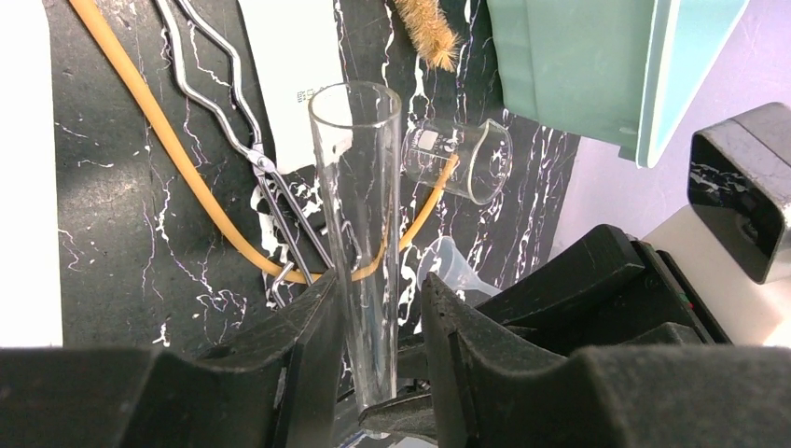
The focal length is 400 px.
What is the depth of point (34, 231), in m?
0.159
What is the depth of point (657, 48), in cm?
25.2
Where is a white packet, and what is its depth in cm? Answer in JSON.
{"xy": [298, 65], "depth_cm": 22.7}
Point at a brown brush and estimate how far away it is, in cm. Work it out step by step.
Position in the image: (431, 32)
Endpoints: (411, 42), (449, 23)
Size in the image = √((449 - 411)² + (42 - 23)²) = 42 px
True size ≈ 3.0 cm
Distance = focal length · true size / size in the image = 400 · 3.0 / 42 = 28.6 cm
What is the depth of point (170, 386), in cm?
3.5
